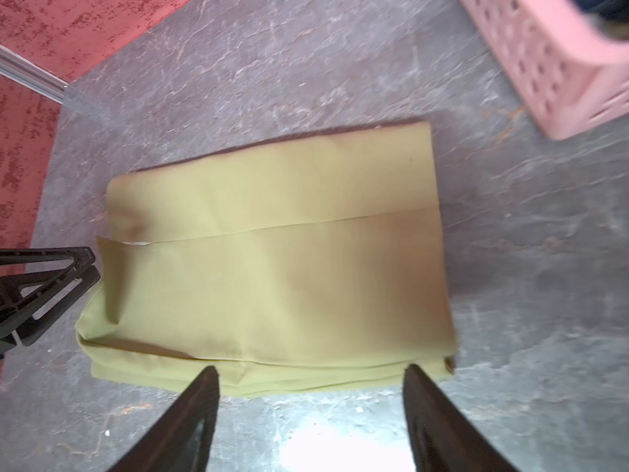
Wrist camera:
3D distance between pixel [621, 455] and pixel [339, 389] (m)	0.147
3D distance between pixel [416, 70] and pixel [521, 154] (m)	0.101
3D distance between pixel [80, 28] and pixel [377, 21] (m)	0.561
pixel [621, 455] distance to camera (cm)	13.7
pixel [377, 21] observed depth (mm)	241
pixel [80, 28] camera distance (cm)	46.3
